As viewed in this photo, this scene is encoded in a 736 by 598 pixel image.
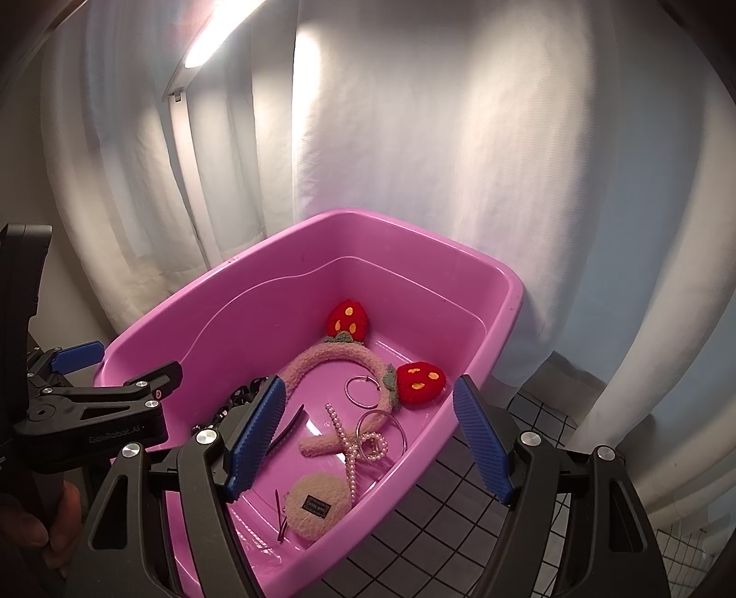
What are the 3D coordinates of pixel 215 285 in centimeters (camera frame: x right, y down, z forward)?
(-15.5, -2.8, 25.6)

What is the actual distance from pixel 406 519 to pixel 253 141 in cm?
63.6

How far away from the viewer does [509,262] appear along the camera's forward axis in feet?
0.817

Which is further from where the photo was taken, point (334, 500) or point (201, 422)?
point (201, 422)

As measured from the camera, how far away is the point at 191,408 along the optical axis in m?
0.271

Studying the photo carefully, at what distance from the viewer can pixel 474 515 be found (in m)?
0.244

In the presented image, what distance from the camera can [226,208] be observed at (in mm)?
455

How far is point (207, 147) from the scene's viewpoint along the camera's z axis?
0.357 m

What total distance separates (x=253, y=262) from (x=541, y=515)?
30.6 cm

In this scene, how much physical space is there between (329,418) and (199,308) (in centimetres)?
20.3

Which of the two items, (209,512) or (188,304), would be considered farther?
(188,304)

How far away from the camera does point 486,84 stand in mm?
175

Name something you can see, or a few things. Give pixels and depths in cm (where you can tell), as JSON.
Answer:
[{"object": "pink plastic bin", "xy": [511, 294], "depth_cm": 22.5}, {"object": "round fuzzy clip", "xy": [315, 506], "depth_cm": 22.1}, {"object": "pearl string", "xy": [342, 433]}, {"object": "black-and-white checked cloth", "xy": [543, 422], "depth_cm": 32.2}]

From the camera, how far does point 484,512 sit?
9.67 inches

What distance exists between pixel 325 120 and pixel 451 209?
0.178 meters

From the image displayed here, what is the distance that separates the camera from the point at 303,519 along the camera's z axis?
211 millimetres

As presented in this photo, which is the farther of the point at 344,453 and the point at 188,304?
the point at 344,453

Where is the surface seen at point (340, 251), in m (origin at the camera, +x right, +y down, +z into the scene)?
(-0.039, -0.082, 0.370)
